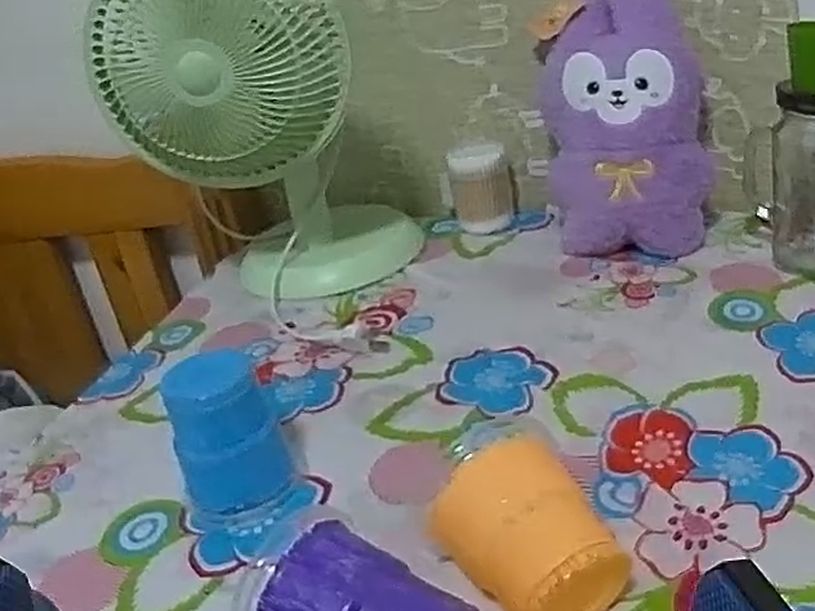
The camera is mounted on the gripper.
Seen from the camera, does reaching the blue cup at (234, 455) from its left put the hand between the orange cup at (512, 518) and the blue cup at (234, 455)?
Answer: No.
If you walked around to the far side and faced the camera, would the blue cup at (234, 455) be on your left or right relative to the orange cup at (512, 518)?
Answer: Right.
